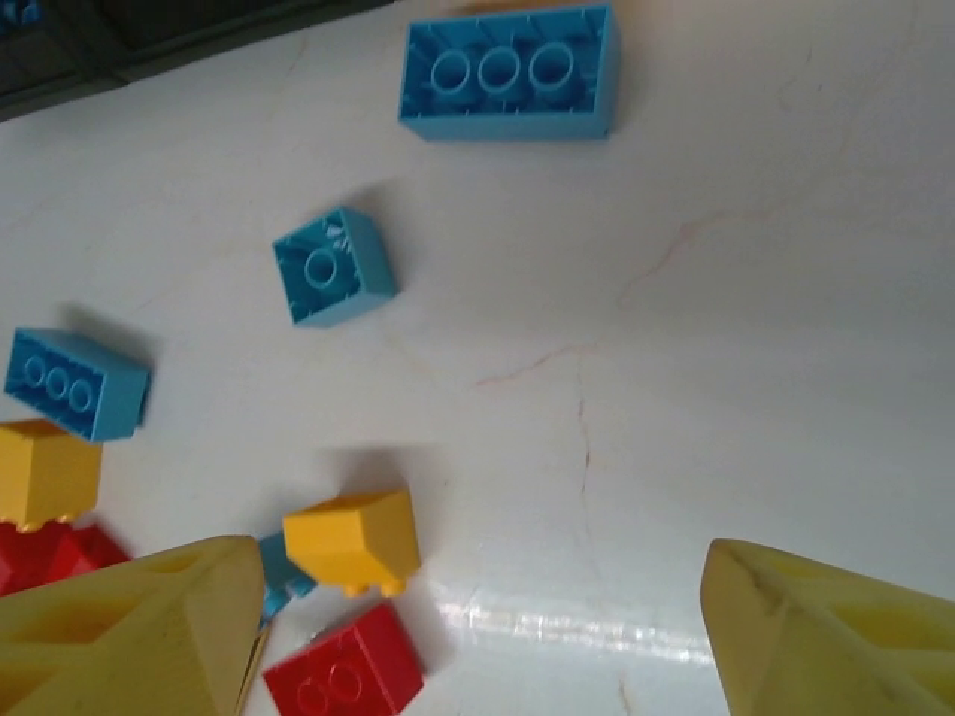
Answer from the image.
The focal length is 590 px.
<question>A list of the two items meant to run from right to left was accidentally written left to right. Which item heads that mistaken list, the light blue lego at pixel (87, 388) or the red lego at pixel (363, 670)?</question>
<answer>the light blue lego</answer>
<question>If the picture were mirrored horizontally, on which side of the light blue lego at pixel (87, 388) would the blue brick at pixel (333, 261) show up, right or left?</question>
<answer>left</answer>
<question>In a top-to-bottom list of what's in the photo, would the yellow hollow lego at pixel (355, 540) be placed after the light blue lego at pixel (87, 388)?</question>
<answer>yes</answer>
